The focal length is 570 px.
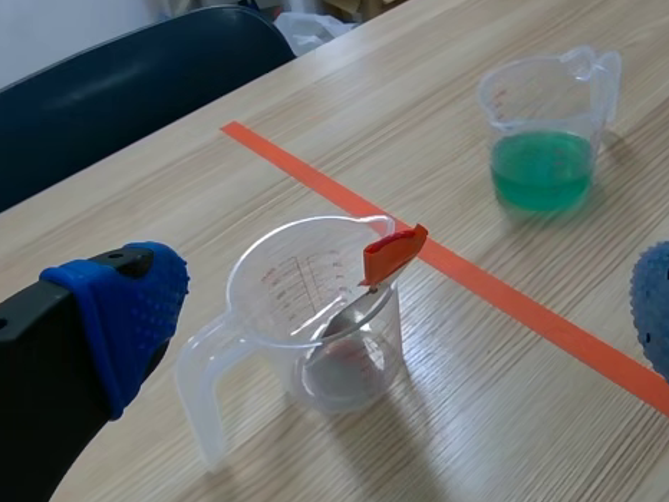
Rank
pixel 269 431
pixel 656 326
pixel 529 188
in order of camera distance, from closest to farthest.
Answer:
pixel 656 326
pixel 269 431
pixel 529 188

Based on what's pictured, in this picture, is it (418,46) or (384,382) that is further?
(418,46)

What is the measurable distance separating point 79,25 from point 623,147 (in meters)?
1.71

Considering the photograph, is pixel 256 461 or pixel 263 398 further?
pixel 263 398

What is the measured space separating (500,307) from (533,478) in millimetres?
113

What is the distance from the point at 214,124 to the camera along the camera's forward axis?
62.0cm

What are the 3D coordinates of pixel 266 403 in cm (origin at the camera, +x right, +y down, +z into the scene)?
(-4.1, 9.4, 34.9)

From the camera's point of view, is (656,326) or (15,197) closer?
(656,326)

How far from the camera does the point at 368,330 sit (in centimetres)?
27.2

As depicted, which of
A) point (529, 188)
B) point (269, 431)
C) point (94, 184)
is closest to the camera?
point (269, 431)

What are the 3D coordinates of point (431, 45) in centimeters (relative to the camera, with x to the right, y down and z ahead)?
(11.4, -24.3, 65.5)

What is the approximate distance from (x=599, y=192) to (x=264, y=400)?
11.34 inches

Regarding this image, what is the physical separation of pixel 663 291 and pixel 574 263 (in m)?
0.30

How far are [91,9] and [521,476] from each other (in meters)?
1.86

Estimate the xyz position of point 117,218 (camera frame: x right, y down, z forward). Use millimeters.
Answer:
(-199, -30, 527)

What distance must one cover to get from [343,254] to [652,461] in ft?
0.65

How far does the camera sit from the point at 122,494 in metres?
0.33

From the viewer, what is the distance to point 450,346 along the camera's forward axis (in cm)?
35.0

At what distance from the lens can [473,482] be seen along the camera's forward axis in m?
0.29

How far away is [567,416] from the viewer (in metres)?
0.30

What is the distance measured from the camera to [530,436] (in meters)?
0.30

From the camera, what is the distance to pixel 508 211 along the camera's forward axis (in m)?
0.42

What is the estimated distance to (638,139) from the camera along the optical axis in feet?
1.49
